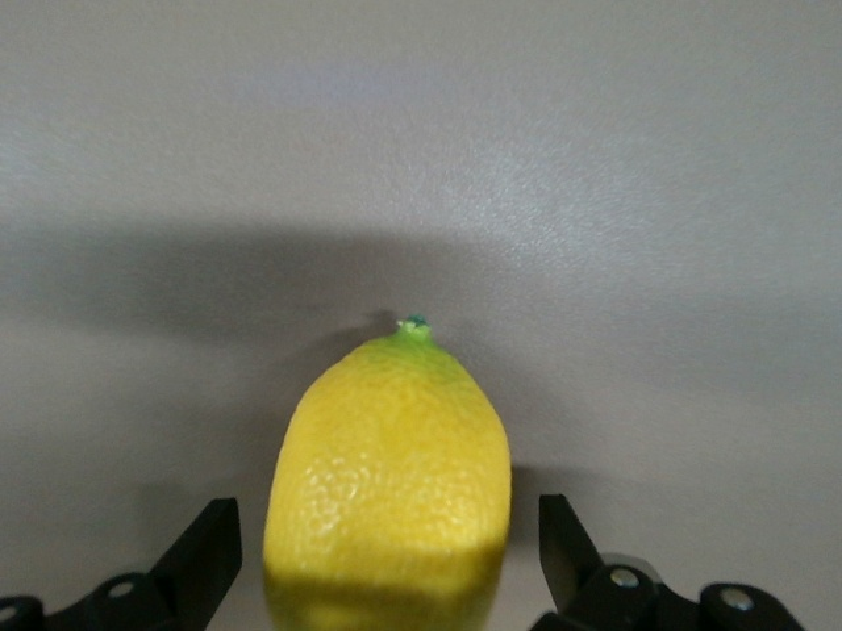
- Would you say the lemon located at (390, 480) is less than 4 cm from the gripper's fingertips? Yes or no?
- no
